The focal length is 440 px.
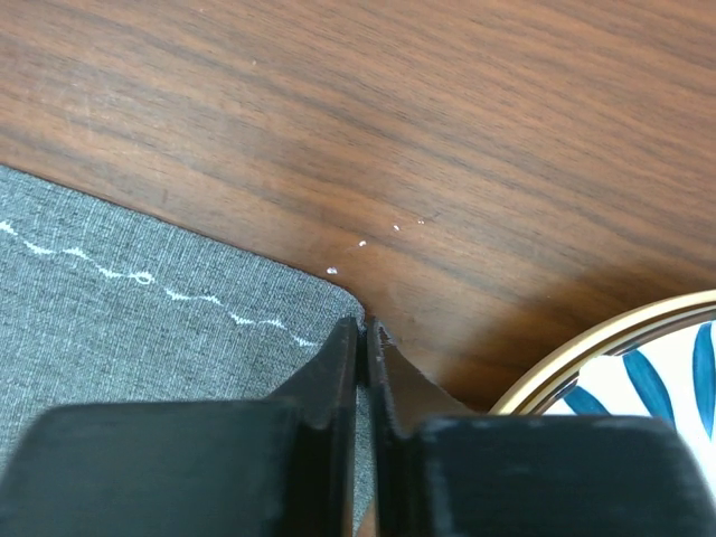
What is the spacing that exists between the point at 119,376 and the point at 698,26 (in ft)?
0.765

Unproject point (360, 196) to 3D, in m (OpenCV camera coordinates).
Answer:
(-0.002, -0.027, 0.150)

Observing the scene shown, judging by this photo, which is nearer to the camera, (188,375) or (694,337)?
(694,337)

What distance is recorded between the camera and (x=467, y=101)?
14.6cm

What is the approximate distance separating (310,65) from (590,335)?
0.123m

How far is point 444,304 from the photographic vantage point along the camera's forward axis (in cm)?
15.9

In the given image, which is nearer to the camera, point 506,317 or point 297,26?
point 297,26

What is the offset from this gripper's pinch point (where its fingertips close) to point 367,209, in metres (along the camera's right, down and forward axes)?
(0.002, -0.040, 0.002)

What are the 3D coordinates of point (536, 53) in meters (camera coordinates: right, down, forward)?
(0.056, -0.074, 0.145)

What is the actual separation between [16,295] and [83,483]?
156 millimetres

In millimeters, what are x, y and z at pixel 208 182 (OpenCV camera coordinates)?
(-53, -31, 146)

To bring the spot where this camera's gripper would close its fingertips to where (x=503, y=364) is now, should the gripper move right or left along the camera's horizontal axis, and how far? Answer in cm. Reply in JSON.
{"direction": "right", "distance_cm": 5.3}

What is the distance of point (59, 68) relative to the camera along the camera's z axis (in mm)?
137

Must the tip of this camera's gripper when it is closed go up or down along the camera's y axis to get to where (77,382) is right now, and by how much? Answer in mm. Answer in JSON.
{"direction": "down", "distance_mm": 20}

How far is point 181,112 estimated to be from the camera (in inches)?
5.59

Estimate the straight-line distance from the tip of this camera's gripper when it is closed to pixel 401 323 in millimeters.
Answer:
17

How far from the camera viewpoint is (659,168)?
15.4 centimetres

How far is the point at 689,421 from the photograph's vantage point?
0.145 metres

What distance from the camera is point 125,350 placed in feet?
0.507

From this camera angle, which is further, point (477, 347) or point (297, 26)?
point (477, 347)

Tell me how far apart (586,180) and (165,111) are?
0.145m

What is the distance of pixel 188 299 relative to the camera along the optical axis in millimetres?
153

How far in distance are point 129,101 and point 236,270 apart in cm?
6.4

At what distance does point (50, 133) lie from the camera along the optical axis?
0.141 meters

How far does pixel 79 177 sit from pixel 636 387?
19.3 centimetres
